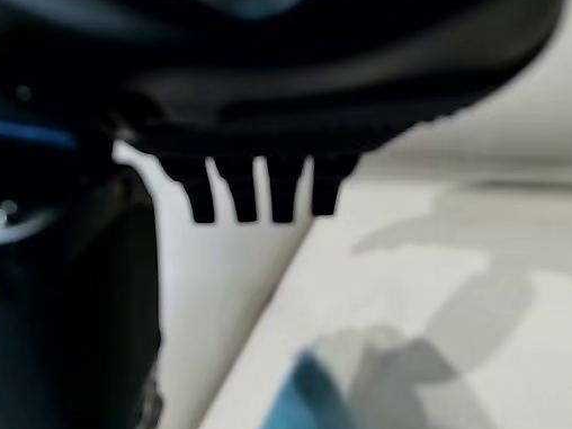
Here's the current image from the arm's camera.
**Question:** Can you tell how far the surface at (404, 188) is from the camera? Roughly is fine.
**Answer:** The camera is 14 in from the surface at (404, 188).

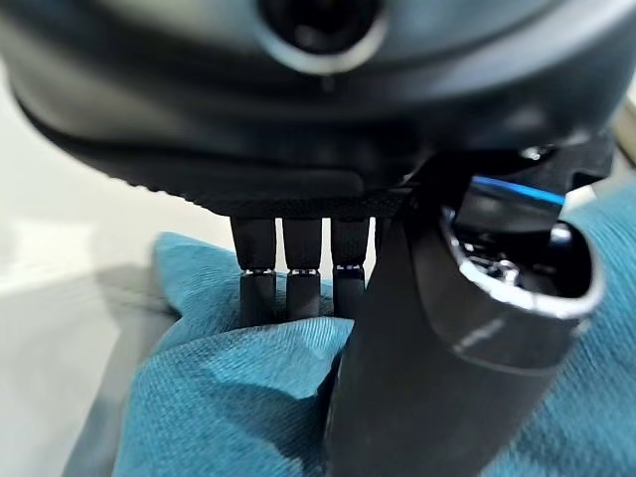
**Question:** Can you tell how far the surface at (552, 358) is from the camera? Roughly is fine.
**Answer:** The camera is 2 in from the surface at (552, 358).

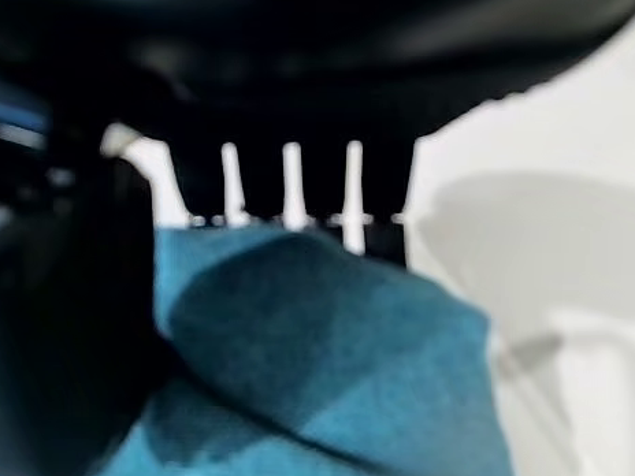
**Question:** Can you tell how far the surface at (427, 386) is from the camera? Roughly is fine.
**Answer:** The camera is 3 in from the surface at (427, 386).

